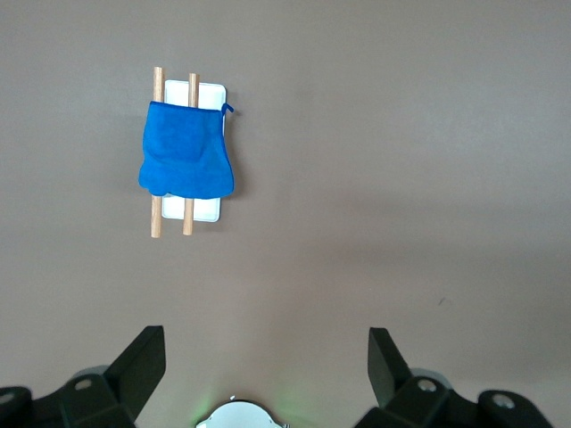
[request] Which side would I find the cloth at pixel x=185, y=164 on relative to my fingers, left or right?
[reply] left
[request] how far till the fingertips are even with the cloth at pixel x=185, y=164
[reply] 35.4 cm
